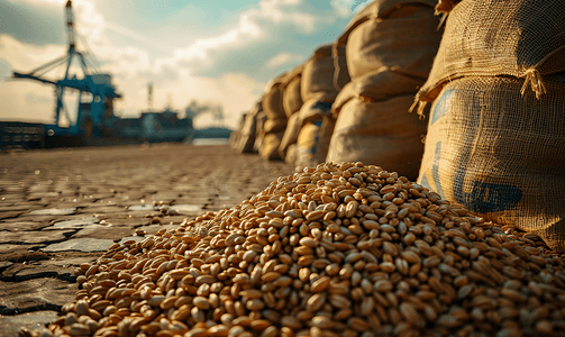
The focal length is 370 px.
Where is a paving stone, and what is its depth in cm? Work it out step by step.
Position in the image: (80, 245)
Opposite edges: (39, 249), (112, 243)
Size in pixels = √((112 - 39)² + (249 - 243)²) = 73 px
Actual size ≈ 20.1 cm
Distance = focal length · actual size / size in pixels = 370 · 20.1 / 73 = 101.9 cm
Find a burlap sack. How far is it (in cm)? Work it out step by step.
Position in the image: (379, 135)
Opposite edges: (334, 129), (420, 140)
Size in pixels = √((420 - 334)² + (140 - 129)²) = 87 px
Actual size ≈ 35.6 cm
Distance = focal length · actual size / size in pixels = 370 · 35.6 / 87 = 151.4 cm
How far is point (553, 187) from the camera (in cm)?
85.5
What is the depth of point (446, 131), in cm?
101.5
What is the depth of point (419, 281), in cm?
63.2
